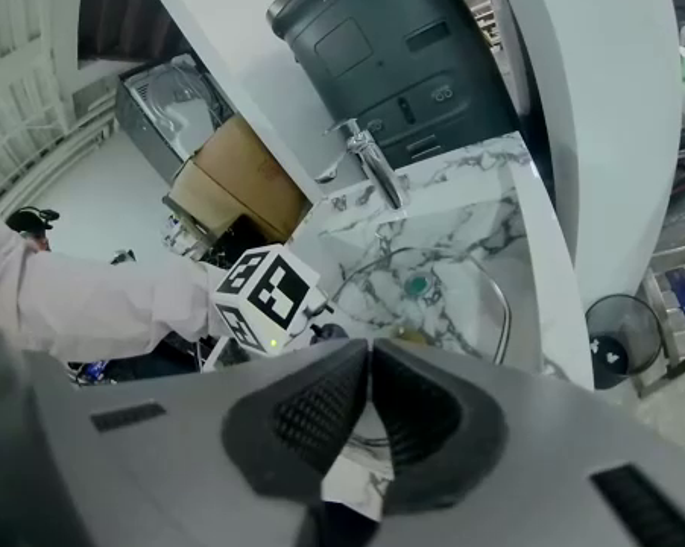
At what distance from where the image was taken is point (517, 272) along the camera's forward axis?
305 mm

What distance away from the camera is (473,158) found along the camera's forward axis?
0.971 ft

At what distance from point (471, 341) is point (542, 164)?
778 millimetres

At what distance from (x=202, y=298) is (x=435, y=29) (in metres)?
0.73

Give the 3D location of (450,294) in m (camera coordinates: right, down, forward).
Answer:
(0.181, 0.040, 0.369)

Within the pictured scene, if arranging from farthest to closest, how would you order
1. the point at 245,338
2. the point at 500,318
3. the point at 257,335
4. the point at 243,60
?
1. the point at 243,60
2. the point at 500,318
3. the point at 245,338
4. the point at 257,335

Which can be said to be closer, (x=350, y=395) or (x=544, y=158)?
(x=350, y=395)

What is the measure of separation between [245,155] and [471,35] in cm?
82.5

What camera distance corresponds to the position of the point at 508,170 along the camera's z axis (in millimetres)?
268

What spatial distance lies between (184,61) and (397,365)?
6.836ft

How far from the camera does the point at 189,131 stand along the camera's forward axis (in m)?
1.16

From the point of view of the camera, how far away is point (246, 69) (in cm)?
58.4

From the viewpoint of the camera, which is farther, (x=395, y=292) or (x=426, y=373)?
(x=395, y=292)

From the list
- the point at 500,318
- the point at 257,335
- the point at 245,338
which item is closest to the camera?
the point at 257,335

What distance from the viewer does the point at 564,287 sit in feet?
0.40

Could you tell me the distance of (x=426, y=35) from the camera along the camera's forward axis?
1.168 feet

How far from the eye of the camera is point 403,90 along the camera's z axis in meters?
0.49

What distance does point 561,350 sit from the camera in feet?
0.34

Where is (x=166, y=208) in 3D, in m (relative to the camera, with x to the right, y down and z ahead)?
(-2.214, -0.695, 2.460)

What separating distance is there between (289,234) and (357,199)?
0.50 meters

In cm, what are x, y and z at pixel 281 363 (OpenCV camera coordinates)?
(-2.3, 3.4, 8.6)

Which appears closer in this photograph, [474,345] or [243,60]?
[474,345]

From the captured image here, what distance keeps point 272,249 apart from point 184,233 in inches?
46.32
